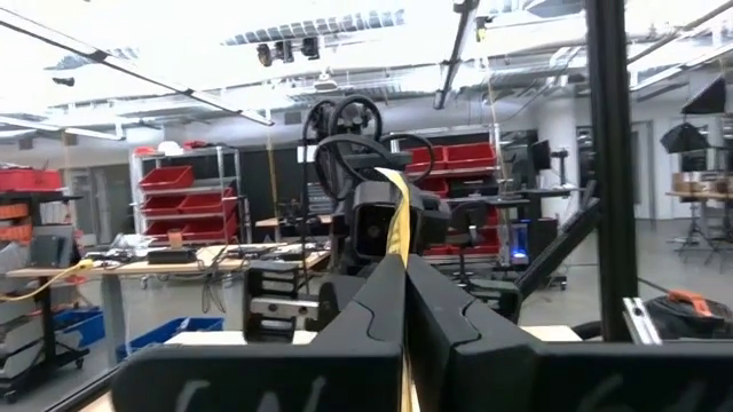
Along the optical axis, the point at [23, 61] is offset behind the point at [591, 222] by 337cm.
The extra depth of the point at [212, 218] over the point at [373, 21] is 71cm.
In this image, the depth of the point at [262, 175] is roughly 452cm.
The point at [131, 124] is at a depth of 491cm.
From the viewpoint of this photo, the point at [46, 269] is 207cm away.
